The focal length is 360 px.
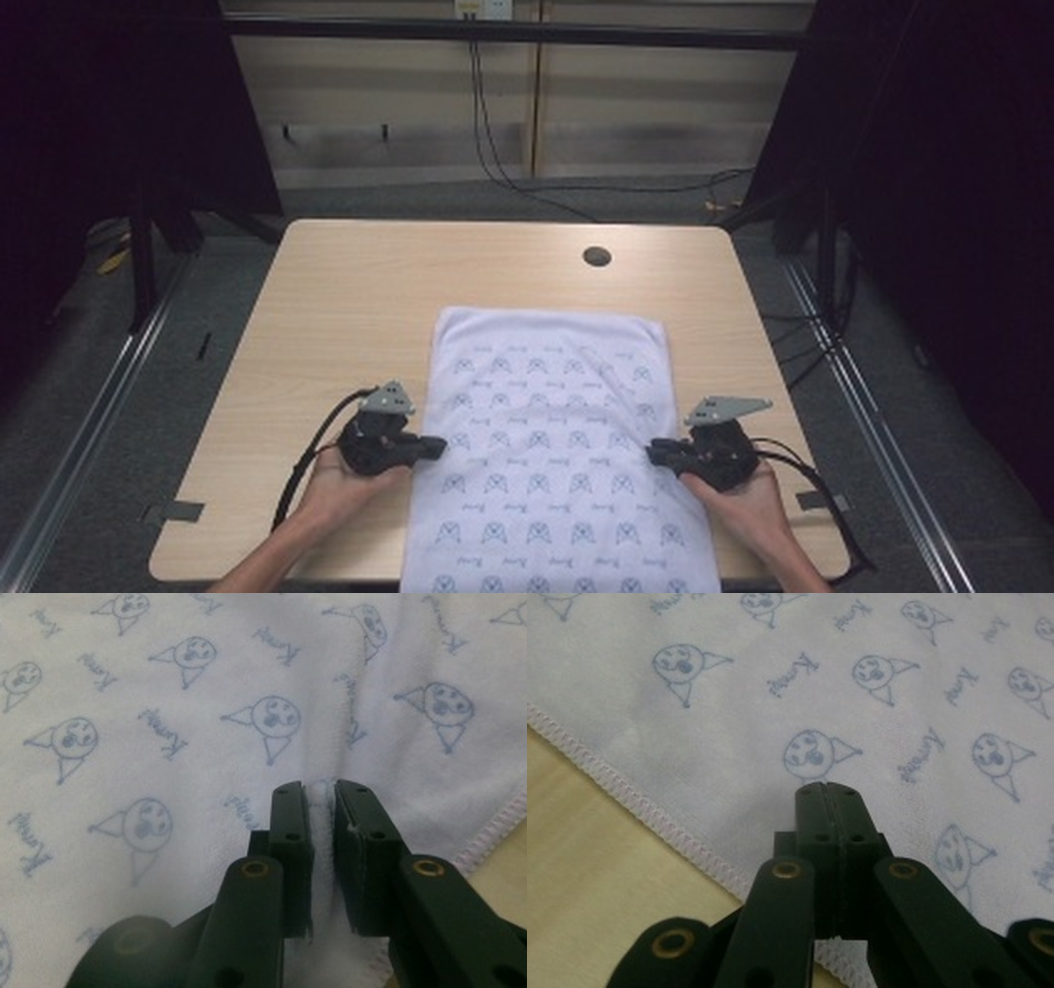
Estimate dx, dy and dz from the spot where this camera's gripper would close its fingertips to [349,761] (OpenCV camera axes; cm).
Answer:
(1.1, -1.5, -0.1)

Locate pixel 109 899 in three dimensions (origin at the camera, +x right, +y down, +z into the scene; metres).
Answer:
(-0.047, 0.033, 0.112)

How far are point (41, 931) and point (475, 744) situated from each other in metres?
0.142

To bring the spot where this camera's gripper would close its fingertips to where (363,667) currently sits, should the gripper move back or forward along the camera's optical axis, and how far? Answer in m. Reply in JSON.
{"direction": "forward", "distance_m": 0.029}

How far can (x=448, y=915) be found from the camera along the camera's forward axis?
5.4 cm

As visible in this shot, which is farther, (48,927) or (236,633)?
(236,633)

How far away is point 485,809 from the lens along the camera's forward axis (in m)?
0.096

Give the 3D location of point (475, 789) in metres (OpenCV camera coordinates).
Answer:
(0.061, 0.000, 0.099)

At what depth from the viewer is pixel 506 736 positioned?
10.7cm

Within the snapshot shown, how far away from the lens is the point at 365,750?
11.2 cm

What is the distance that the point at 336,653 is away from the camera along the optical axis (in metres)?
0.147

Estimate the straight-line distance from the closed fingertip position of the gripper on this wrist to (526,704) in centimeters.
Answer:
8.0

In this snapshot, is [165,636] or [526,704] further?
[165,636]

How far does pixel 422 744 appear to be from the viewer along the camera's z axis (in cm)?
11.0

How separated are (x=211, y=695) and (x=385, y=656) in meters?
0.074

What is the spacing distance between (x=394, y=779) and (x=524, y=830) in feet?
0.122

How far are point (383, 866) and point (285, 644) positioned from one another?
124 mm

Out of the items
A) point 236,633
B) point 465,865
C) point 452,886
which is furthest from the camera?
point 236,633

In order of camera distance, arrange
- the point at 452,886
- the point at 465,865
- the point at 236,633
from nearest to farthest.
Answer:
the point at 452,886
the point at 465,865
the point at 236,633

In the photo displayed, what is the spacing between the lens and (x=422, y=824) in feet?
0.320

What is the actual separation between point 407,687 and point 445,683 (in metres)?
0.014

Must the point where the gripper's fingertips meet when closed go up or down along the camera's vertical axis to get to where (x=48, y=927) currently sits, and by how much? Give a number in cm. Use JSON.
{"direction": "down", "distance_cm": 3.4}

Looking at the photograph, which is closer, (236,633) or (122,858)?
(122,858)

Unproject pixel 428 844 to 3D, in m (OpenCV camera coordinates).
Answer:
(0.046, 0.015, 0.096)

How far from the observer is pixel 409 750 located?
11.0 cm

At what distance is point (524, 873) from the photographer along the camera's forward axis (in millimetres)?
90

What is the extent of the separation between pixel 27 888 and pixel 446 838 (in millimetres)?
129
